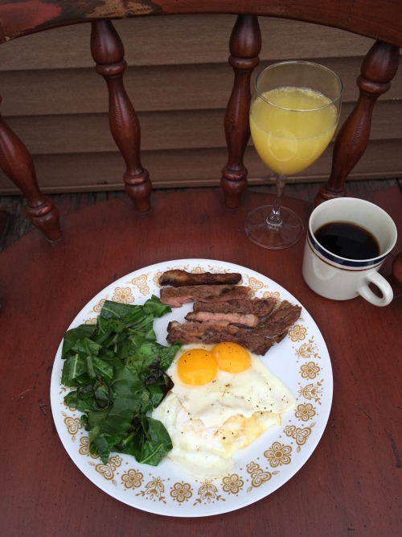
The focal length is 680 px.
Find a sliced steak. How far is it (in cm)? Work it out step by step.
Location: (217, 335)
Edges: (167, 329), (275, 342)
Size in pixels = √((275 - 167)² + (342 - 329)²) = 109 px
True size ≈ 10.7 cm
Distance from the camera = focal length × true size / size in pixels = 680 × 10.7 / 109 = 66.8 cm
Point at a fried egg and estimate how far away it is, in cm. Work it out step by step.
Location: (218, 405)
Edges: (181, 464), (252, 353)
Size in pixels = √((252 - 181)² + (464 - 353)²) = 132 px
True size ≈ 12.3 cm
Distance from the camera = focal length × true size / size in pixels = 680 × 12.3 / 132 = 63.4 cm
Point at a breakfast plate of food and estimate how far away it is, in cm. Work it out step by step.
Location: (190, 387)
Edges: (53, 406), (330, 370)
Size in pixels = √((330 - 53)² + (406 - 370)²) = 279 px
True size ≈ 26.0 cm
Distance from the camera = focal length × true size / size in pixels = 680 × 26.0 / 279 = 63.4 cm
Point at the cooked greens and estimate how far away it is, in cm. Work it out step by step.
Location: (121, 379)
Edges: (114, 302), (125, 452)
Size in pixels = √((125 - 114)² + (452 - 302)²) = 150 px
True size ≈ 13.8 cm
Distance from the camera = focal length × true size / size in pixels = 680 × 13.8 / 150 = 62.6 cm
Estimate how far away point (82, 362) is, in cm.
62.7
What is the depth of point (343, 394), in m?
0.631
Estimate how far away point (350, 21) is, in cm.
61.6
